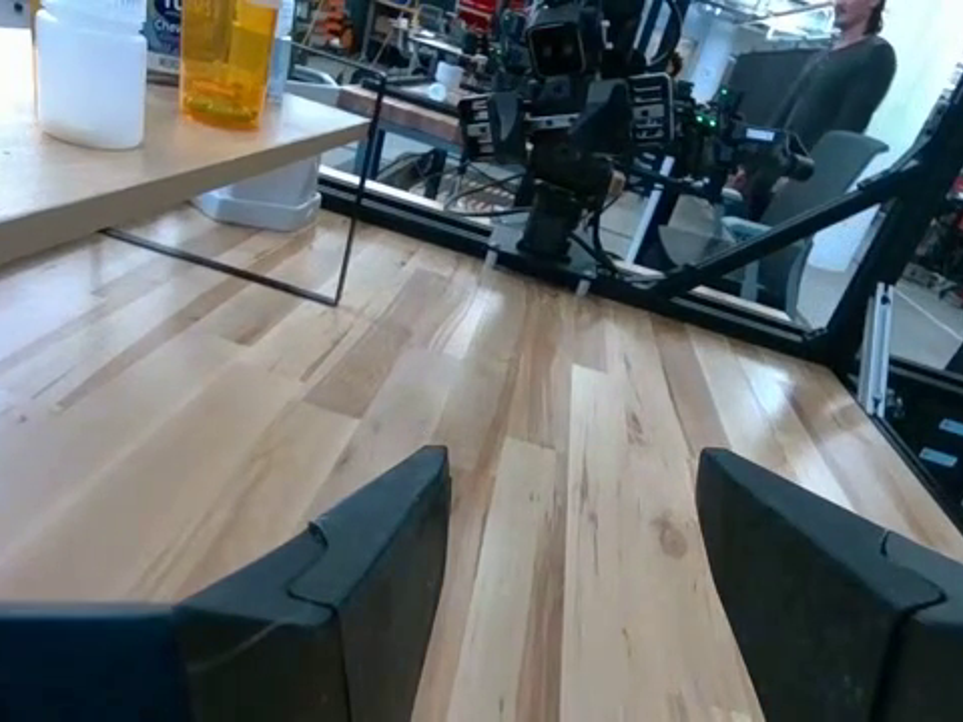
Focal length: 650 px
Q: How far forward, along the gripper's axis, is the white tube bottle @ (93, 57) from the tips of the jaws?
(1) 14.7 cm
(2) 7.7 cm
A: 1
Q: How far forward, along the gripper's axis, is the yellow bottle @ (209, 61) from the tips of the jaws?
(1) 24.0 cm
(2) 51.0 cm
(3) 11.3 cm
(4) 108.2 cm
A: 1
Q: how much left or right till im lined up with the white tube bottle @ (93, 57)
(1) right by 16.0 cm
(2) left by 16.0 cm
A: 2
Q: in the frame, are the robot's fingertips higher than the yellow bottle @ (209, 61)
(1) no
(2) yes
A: 1
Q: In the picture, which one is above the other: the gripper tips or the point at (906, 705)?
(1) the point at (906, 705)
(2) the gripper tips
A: 2
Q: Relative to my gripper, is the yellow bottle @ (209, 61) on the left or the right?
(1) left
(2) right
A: 1
